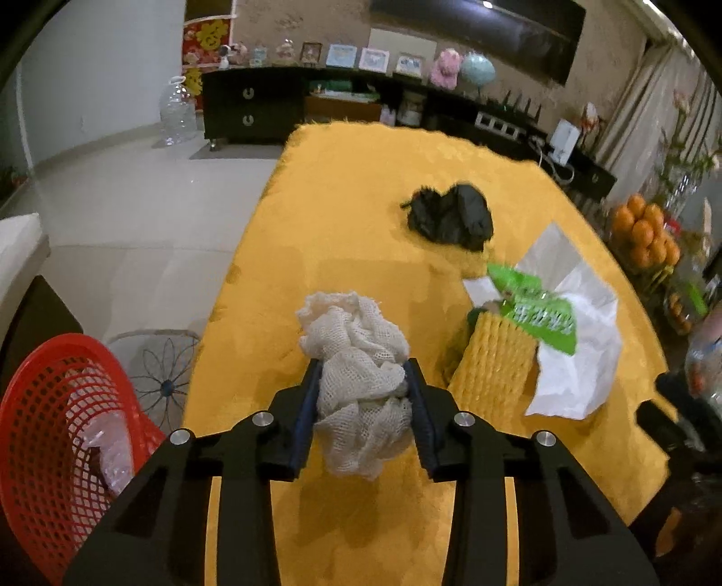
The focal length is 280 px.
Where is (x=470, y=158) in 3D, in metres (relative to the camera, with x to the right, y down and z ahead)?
(0.202, -0.259, 0.437)

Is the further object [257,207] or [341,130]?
[341,130]

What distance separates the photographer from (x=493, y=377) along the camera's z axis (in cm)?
11.8

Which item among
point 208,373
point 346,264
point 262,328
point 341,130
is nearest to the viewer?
point 208,373

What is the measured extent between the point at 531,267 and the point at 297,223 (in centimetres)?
20.3

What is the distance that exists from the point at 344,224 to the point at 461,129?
113.4 cm

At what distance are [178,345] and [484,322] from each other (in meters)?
0.354

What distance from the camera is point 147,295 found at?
0.584 meters

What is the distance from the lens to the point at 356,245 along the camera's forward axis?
22.4 centimetres

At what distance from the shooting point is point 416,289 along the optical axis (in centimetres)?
20.5

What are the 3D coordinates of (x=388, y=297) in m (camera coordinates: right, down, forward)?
(0.019, -0.002, 0.195)

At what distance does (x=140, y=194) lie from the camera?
2.791 ft

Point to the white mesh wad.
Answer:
(356, 360)

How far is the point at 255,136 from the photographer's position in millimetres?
1081

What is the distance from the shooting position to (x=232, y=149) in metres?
1.137

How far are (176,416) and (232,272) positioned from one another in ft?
0.689

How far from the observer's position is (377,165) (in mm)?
330

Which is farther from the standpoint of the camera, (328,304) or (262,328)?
(262,328)
